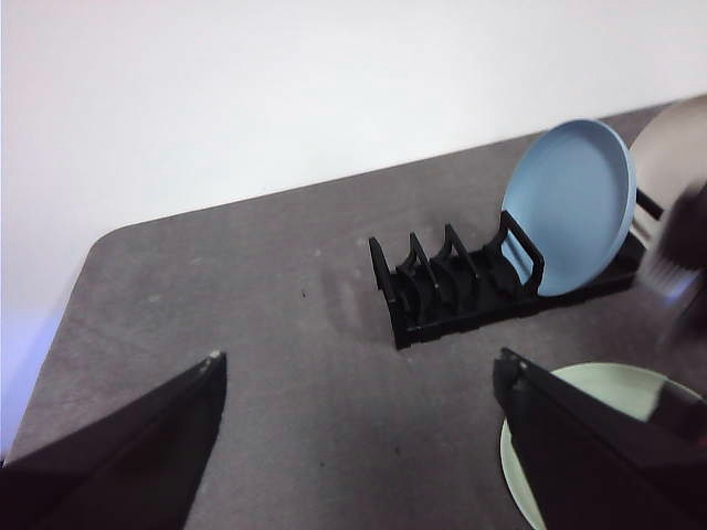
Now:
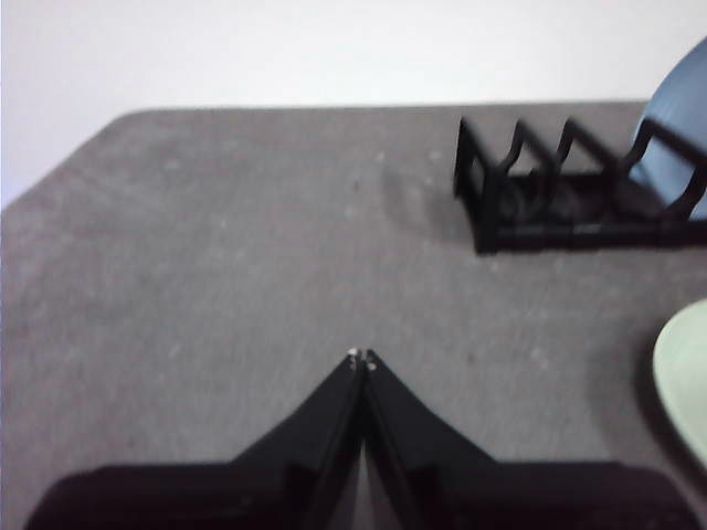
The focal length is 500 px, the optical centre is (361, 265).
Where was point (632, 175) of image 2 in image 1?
[502, 249]
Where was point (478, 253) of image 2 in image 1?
[398, 348]
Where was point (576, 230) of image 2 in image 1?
[460, 318]
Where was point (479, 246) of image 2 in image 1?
[397, 343]
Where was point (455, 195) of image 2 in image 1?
[378, 289]
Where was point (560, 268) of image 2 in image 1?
[454, 352]
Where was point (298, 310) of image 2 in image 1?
[279, 433]
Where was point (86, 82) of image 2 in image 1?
[58, 219]
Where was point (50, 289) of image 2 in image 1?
hidden
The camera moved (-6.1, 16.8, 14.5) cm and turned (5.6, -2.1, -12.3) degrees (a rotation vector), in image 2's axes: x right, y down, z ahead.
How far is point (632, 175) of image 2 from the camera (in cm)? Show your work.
Match in image 1: (502, 249)
Lens distortion: small
Without the rotation = (502, 249) rotated by (-5.6, 2.1, 12.3) degrees = (517, 331)
Parallax in y = 331 − 175 = 156 px
Pixels from centre = 331 − 265 = 66 px
Depth = (focal length × move down − pixels from centre × move ahead) / parallax = (500 × 16.8 − 66 × 14.5) / 156 = (8400 − 957) / 156 = 7443 / 156 = 47.7 cm
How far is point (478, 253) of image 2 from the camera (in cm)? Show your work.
Match in image 1: (398, 348)
Lens distortion: small
Without the rotation = (398, 348) rotated by (-5.6, 2.1, 12.3) degrees = (393, 407)
Parallax in y = 407 − 253 = 154 px
Pixels from centre = 407 − 265 = 142 px
Depth = (focal length × move down − pixels from centre × move ahead) / parallax = (500 × 16.8 − 142 × 14.5) / 154 = (8400 − 2059) / 154 = 6341 / 154 = 41.2 cm
